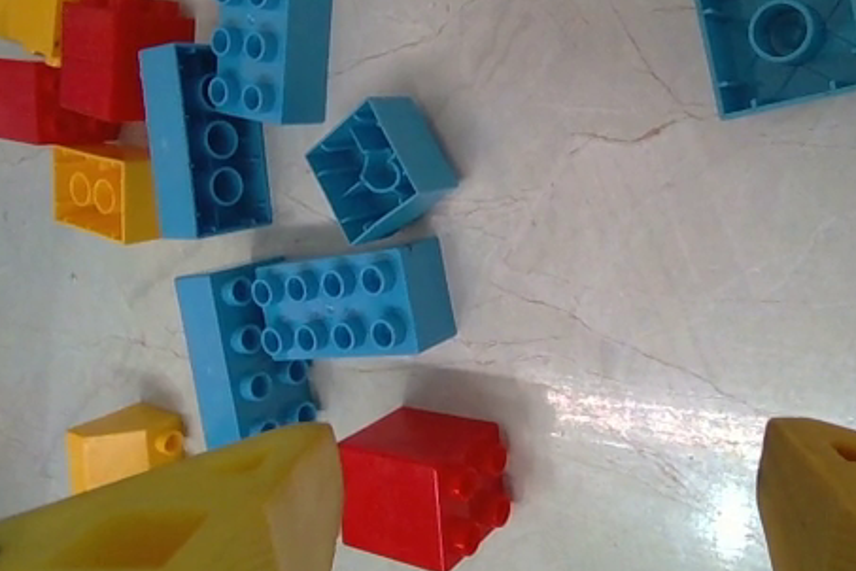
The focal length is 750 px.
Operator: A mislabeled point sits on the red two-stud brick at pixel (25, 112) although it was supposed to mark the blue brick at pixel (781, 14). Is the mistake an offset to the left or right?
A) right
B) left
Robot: B)
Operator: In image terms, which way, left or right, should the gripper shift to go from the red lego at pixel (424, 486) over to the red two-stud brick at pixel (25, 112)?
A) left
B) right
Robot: A)
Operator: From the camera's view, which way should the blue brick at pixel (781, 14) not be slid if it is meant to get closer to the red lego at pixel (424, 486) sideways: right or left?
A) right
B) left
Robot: A)
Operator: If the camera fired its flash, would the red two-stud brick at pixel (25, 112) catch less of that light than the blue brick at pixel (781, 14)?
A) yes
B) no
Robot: A)
